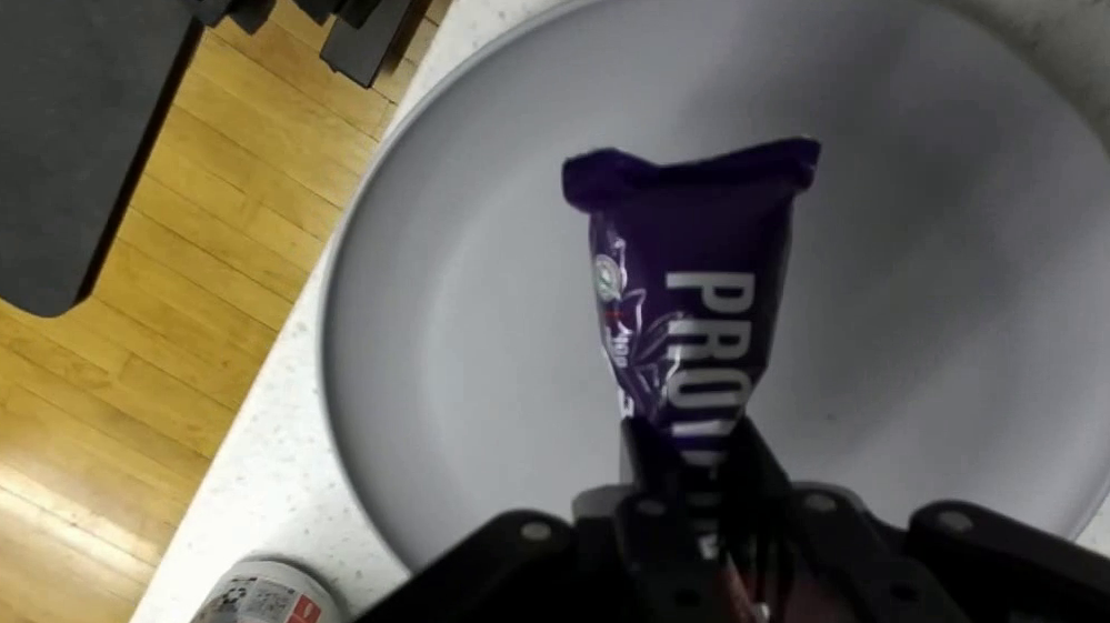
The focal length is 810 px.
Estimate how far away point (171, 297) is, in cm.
127.9
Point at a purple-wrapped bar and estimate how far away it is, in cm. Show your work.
Position in the image: (696, 260)
Edge pixels: (691, 162), (708, 468)
Size in pixels = sqrt((708 - 691)^2 + (468 - 162)^2) = 306 px
Real size ≈ 5.5 cm
Depth = focal length * real size / size in pixels = 810 * 5.5 / 306 = 14.6 cm
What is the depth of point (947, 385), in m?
0.27
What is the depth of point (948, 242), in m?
0.25
